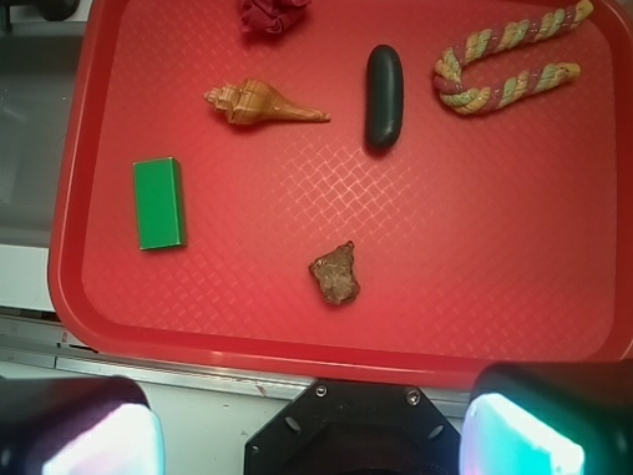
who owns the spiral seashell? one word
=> Unknown
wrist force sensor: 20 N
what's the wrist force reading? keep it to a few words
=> 20 N
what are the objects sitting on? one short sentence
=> They're on a red plastic tray with a textured surface.
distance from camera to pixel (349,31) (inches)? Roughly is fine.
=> 13 in
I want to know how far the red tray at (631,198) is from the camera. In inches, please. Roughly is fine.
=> 12 in
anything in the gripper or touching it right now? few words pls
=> No, nothing
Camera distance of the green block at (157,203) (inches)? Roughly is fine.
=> 12 in
